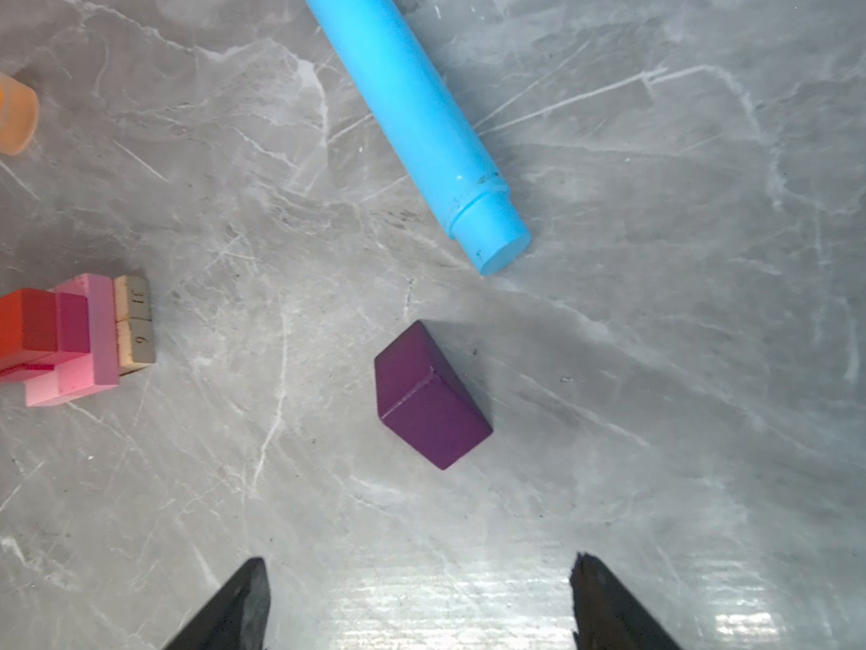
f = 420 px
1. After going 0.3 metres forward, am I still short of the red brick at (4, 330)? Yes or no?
No.
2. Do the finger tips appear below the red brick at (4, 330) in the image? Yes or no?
Yes.
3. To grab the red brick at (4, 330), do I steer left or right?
left
